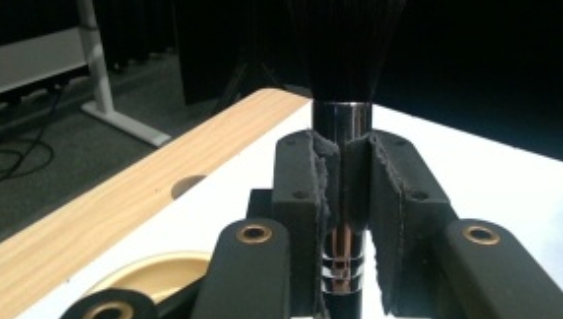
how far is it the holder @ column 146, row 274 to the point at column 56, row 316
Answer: 12.6 cm
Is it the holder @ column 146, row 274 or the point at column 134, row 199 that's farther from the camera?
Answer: the point at column 134, row 199
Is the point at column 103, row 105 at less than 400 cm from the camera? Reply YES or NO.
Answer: YES
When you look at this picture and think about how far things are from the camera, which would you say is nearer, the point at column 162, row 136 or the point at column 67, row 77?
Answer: the point at column 162, row 136
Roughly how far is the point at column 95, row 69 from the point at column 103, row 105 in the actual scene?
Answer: 15.9 cm
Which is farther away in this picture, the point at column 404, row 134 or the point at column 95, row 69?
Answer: the point at column 95, row 69
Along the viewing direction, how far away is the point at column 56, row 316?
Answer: 29.2 cm
